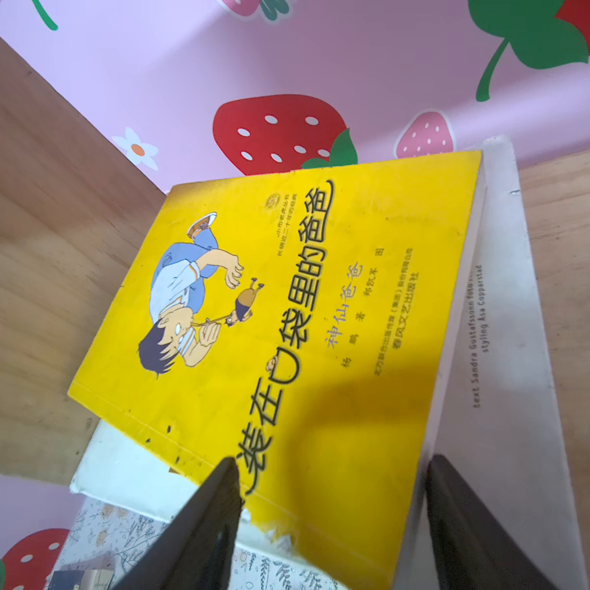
Reading this photo left to right like a line of text, which comes first, the white book at column 494, row 332 or the yellow book at column 300, row 316?
the yellow book
If you cropped inward from the left edge of this photo, which would be cut off first, the white book at column 494, row 332 or the yellow book at column 300, row 316?
the yellow book
